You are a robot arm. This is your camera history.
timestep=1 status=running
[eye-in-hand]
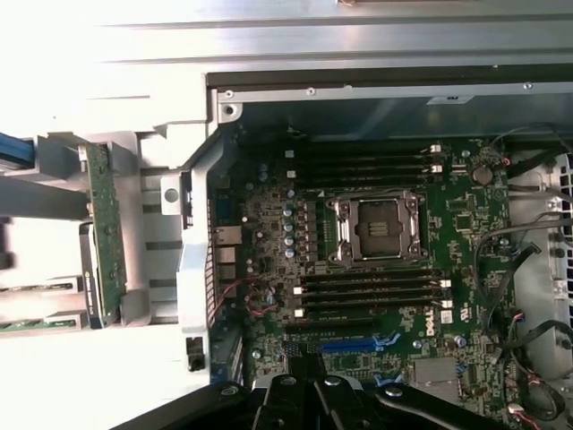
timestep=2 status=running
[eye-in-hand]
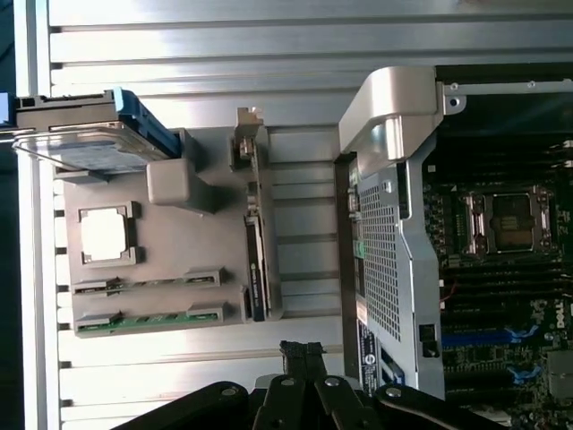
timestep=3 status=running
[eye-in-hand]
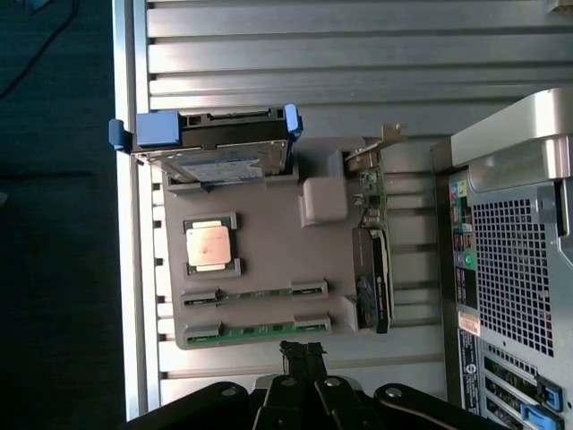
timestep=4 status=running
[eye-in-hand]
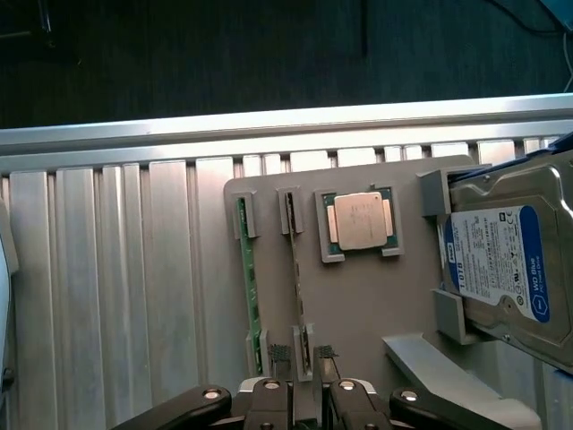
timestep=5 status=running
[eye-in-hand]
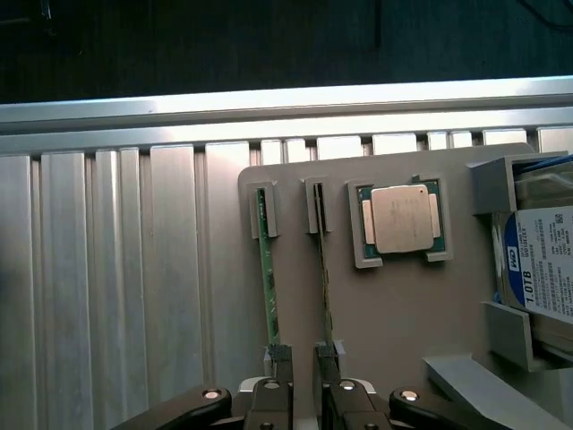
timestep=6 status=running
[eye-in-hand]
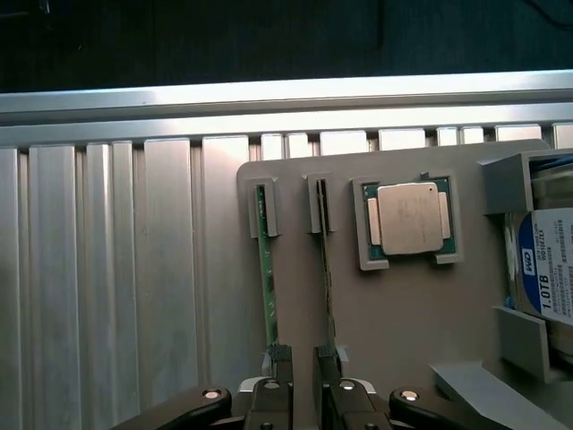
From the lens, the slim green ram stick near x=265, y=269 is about 0.208 metres away.
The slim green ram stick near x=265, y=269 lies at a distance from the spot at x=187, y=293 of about 0.065 metres.
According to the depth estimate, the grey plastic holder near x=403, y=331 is 0.226 metres from the camera.
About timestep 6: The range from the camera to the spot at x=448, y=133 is 0.239 metres.
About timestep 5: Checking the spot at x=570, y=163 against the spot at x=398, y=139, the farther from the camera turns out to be the spot at x=398, y=139.
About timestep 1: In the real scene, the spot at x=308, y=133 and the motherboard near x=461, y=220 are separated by 0.185 metres, point to point.
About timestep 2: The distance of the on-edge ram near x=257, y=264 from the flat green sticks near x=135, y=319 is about 0.152 metres.
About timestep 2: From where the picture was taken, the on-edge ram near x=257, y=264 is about 0.297 metres away.
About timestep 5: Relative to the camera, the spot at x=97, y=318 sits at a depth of 0.249 metres.
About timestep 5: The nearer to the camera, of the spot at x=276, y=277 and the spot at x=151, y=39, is the spot at x=276, y=277.
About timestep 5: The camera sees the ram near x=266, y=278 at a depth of 0.218 metres.
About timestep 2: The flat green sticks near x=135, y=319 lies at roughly 0.352 metres from the camera.
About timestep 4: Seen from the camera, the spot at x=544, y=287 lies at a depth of 0.170 metres.
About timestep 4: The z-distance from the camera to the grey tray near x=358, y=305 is 0.285 metres.
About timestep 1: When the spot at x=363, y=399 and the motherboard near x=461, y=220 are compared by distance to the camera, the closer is the spot at x=363, y=399.
